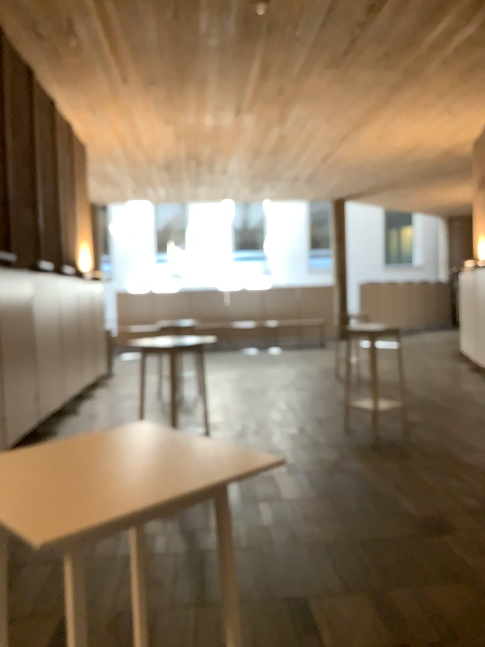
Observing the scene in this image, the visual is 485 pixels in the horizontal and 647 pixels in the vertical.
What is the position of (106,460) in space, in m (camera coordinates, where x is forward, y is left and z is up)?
(1.28, 0.32, -0.34)

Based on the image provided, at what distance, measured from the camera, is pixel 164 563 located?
10.3 feet

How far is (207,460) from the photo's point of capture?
1267 millimetres

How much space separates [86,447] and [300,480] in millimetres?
3334

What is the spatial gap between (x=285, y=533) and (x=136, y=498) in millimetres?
2727

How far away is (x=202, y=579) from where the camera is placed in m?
3.00

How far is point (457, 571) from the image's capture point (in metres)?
3.00

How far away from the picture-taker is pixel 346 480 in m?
4.43

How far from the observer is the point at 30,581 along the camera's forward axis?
3035mm

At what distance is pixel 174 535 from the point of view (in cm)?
350

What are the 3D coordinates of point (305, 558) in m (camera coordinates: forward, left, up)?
(3.19, -0.38, -1.42)

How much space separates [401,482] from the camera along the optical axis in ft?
14.3

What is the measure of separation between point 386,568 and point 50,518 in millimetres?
2595

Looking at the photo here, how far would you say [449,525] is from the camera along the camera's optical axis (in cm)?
357

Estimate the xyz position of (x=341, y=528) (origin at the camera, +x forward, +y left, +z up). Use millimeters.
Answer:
(3580, -652, -1387)
